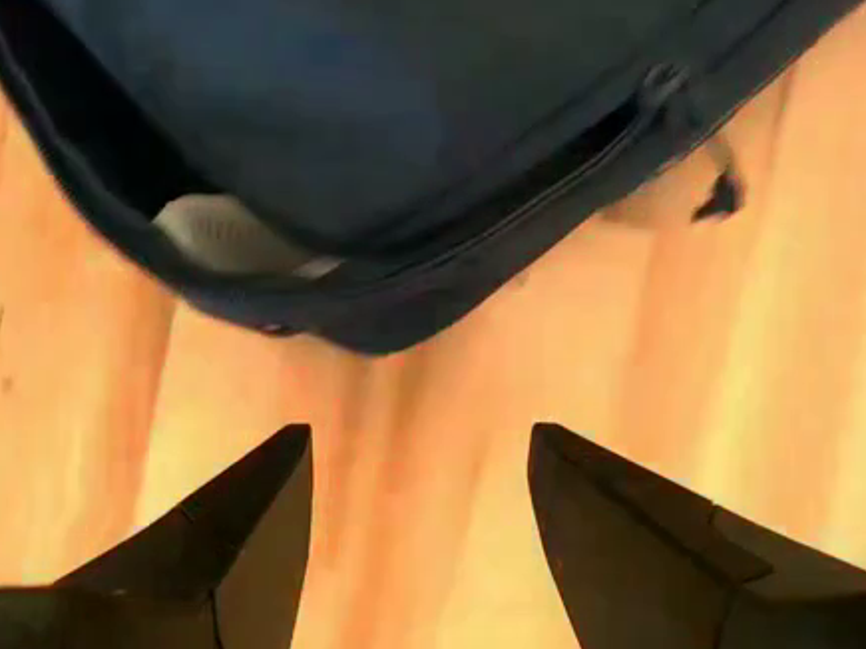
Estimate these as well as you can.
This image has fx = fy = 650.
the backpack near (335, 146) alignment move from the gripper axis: Left: 0.020m, up: 0.046m.
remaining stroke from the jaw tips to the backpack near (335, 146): 0.073m.
